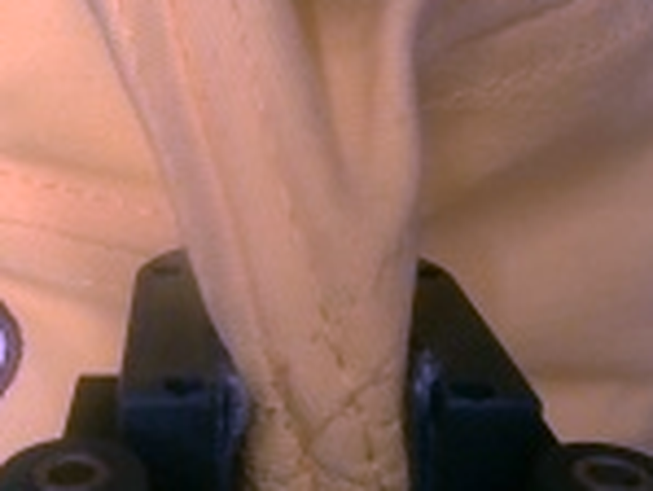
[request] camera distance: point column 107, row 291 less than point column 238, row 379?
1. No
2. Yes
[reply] 1
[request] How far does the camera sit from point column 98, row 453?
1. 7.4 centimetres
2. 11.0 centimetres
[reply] 1
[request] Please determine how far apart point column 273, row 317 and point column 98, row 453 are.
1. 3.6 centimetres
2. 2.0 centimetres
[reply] 2
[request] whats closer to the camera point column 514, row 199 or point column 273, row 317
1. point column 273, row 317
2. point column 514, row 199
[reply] 1
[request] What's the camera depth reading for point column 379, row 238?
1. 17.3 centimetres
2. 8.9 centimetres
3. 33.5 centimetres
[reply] 2
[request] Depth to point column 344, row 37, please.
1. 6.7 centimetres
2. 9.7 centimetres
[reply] 2
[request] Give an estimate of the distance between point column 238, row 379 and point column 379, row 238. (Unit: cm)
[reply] 1.8 centimetres
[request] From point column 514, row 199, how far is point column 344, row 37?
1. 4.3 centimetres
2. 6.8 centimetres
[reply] 2
